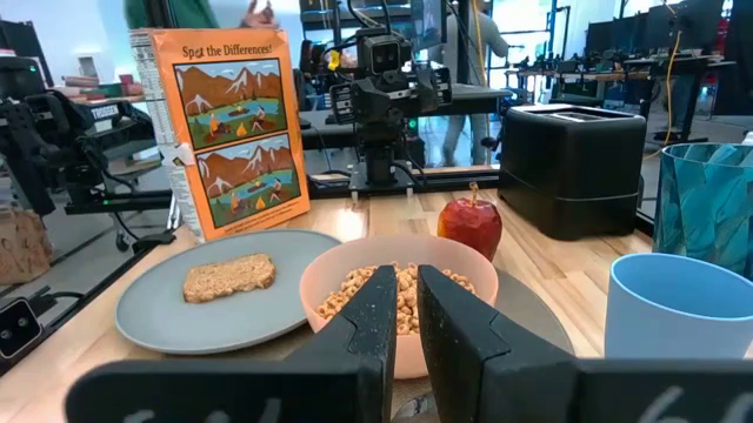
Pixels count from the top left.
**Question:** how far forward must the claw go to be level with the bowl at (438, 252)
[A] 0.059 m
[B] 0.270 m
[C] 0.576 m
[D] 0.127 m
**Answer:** B

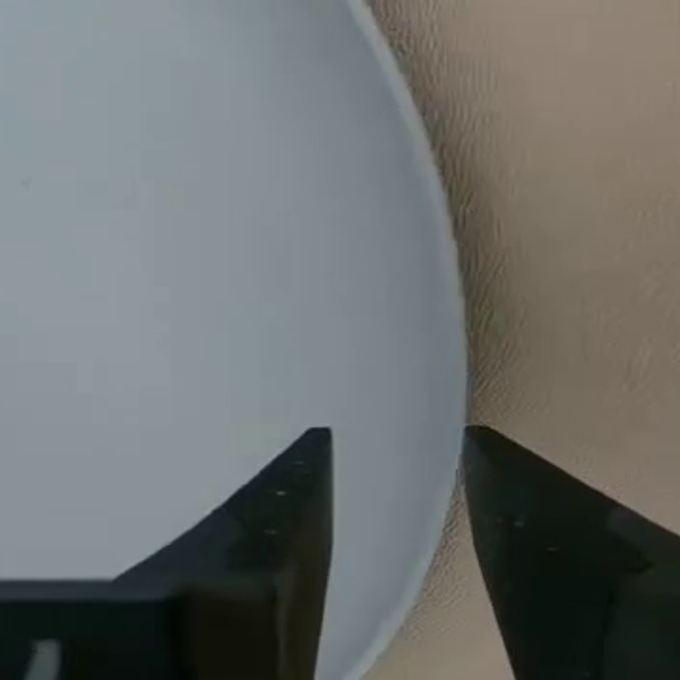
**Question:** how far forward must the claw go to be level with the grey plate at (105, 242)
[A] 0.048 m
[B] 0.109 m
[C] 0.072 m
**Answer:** C

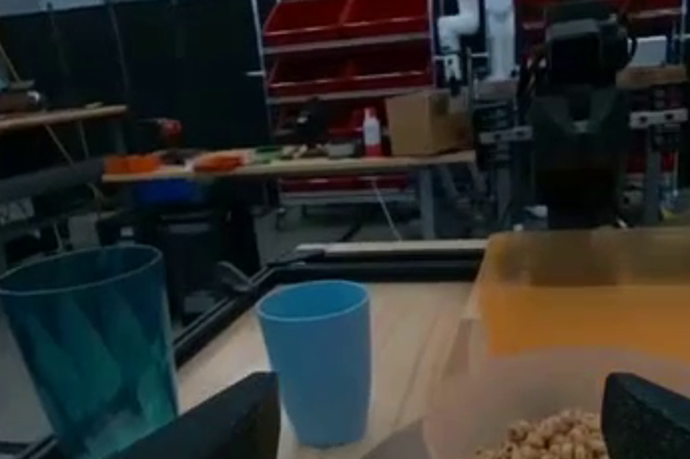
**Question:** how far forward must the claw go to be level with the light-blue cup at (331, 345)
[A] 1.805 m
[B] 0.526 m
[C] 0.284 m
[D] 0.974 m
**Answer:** C

